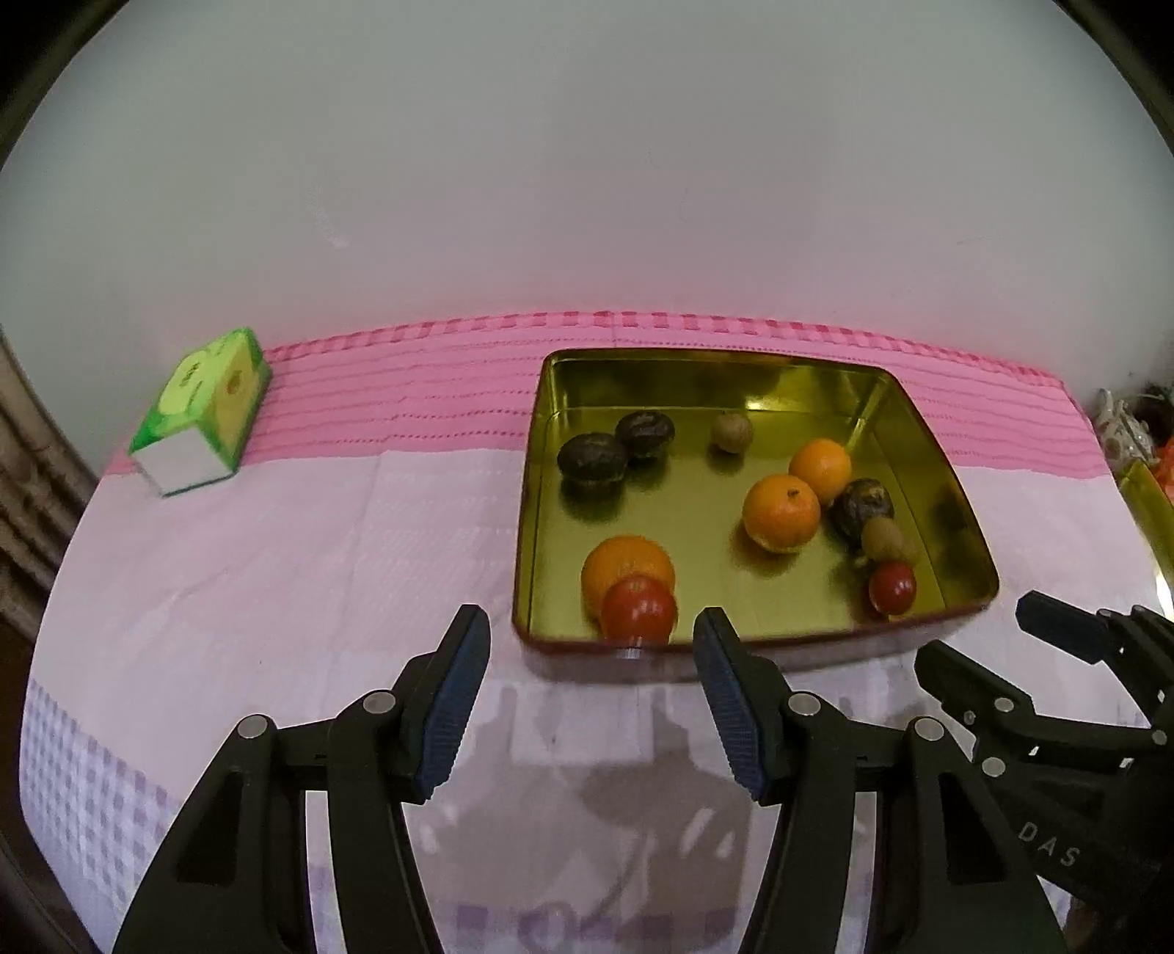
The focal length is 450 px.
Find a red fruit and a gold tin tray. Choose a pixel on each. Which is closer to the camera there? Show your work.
Red fruit: at (639, 610), depth ≈ 15.5 cm
Gold tin tray: at (947, 478), depth ≈ 19.7 cm
Compare the depths: 15.5 < 19.7
Closer to the camera: red fruit
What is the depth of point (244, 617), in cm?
20.1
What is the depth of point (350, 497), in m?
0.253
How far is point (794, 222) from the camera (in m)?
0.289
